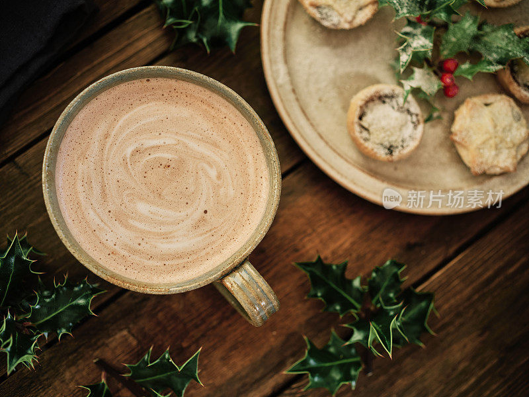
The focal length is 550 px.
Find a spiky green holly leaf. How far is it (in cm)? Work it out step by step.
Location: (62, 306)
Opposite edges: (32, 324), (96, 287)
Size in the image = sqrt((96 - 32)^2 + (324 - 287)^2) = 74 px
Real size ≈ 4.3 cm
Depth = focal length * real size / size in the image = 550 * 4.3 / 74 = 32.0 cm
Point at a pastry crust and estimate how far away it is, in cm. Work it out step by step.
Location: (385, 122)
Opposite edges: (358, 92), (410, 152)
Size in the image = sqrt((410 - 358)^2 + (152 - 92)^2) = 79 px
Real size ≈ 5.1 cm
Depth = focal length * real size / size in the image = 550 * 5.1 / 79 = 35.5 cm
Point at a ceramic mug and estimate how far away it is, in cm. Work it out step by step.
Location: (227, 270)
Opposite edges: (80, 94), (276, 310)
Size in the image = sqrt((276 - 80)^2 + (310 - 94)^2) = 292 px
Real size ≈ 15.8 cm
Depth = focal length * real size / size in the image = 550 * 15.8 / 292 = 29.8 cm
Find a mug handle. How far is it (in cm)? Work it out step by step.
Location: (248, 294)
Opposite edges: (229, 272), (269, 316)
Size in the image = sqrt((269 - 229)^2 + (316 - 272)^2) = 59 px
Real size ≈ 3.2 cm
Depth = focal length * real size / size in the image = 550 * 3.2 / 59 = 29.8 cm
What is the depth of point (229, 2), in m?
0.33
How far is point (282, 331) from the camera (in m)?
0.36
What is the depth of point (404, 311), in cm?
36.1
